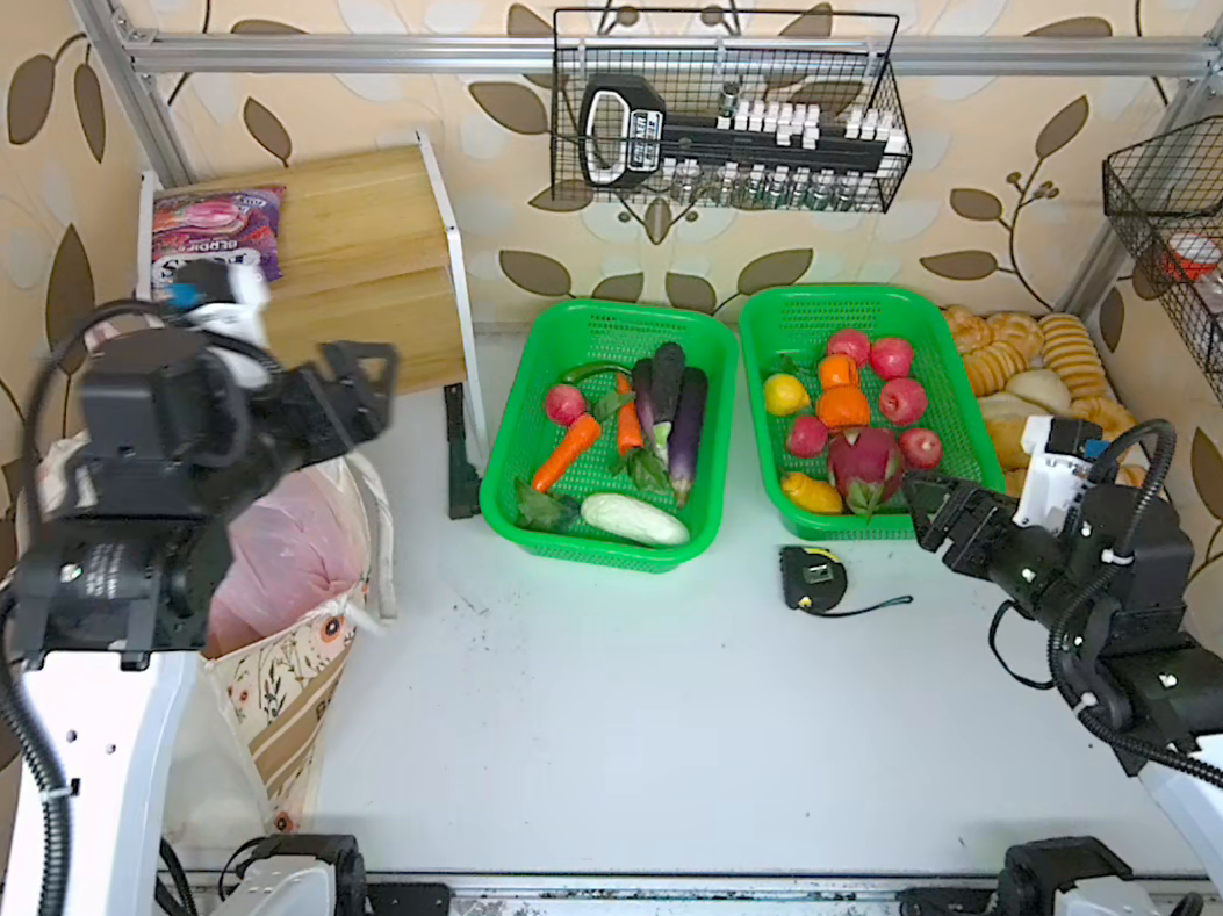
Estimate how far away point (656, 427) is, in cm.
105.6
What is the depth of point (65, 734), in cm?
38.5
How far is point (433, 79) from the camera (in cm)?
97.1
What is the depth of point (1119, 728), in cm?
53.0
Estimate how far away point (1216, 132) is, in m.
0.932
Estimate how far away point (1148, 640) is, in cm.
56.4
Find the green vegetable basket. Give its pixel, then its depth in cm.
(546, 341), 112.9 cm
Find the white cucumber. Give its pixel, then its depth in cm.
(618, 512), 97.9 cm
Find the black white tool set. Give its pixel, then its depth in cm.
(625, 135), 84.9 cm
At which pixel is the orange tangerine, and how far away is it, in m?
(841, 406), 1.057 m
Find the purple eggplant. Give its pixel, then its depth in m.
(669, 394), 1.070 m
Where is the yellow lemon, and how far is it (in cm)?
(784, 396), 109.0 cm
